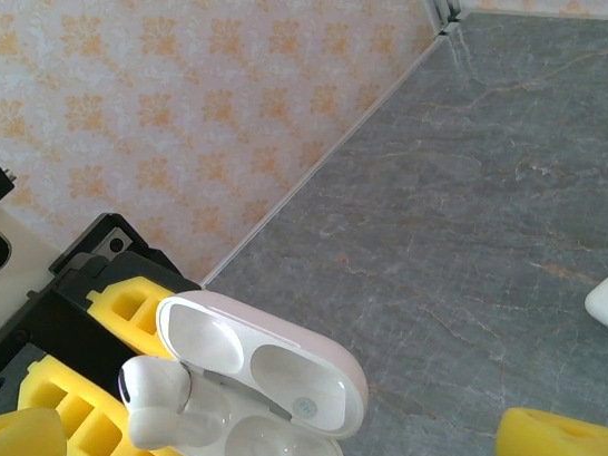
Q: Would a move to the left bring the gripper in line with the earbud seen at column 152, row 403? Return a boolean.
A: True
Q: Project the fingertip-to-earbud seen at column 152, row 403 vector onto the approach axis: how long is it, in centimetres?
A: 1.1 centimetres
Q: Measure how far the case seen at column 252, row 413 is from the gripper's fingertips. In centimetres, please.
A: 1.7 centimetres
